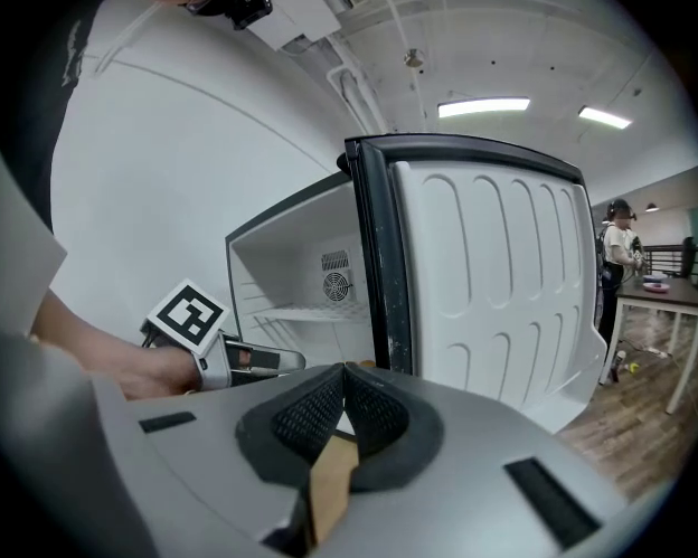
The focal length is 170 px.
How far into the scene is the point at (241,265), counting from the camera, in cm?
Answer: 38.2
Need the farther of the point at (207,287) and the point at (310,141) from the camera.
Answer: point at (310,141)
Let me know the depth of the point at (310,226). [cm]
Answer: 32.4
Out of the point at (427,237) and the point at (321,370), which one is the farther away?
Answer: point at (427,237)
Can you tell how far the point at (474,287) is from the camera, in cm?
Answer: 14.4
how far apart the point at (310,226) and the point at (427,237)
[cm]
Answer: 24.4
